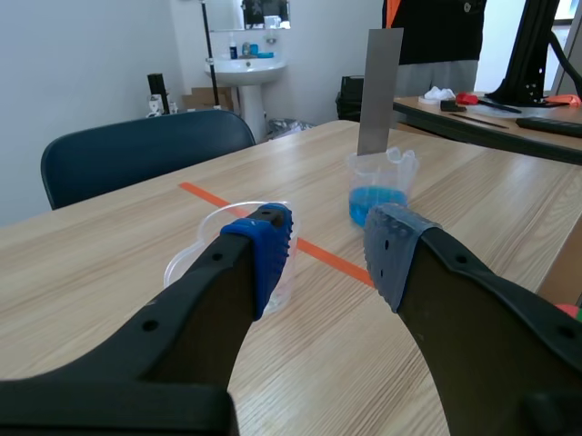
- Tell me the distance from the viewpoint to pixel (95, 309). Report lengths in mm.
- around 360 millimeters
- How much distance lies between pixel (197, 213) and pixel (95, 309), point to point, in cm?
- around 20.8 centimeters
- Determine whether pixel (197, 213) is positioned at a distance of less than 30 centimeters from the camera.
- no
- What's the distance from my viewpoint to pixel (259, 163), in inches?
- around 28.0 inches
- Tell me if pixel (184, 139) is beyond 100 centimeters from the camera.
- no
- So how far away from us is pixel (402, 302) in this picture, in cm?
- around 13.2 centimeters
